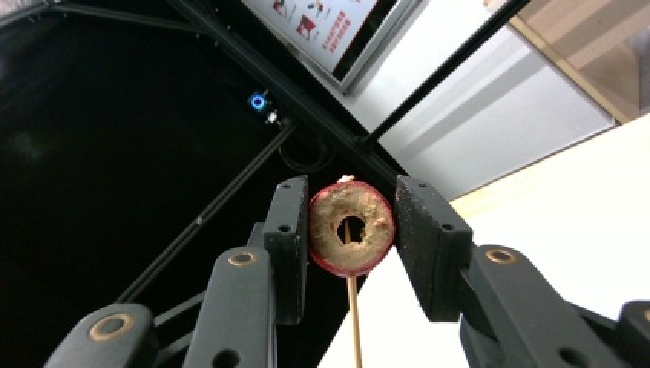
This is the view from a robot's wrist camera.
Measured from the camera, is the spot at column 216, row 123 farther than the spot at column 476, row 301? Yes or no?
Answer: yes
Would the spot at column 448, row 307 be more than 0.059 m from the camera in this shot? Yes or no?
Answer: yes
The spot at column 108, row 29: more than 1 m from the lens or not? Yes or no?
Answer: yes
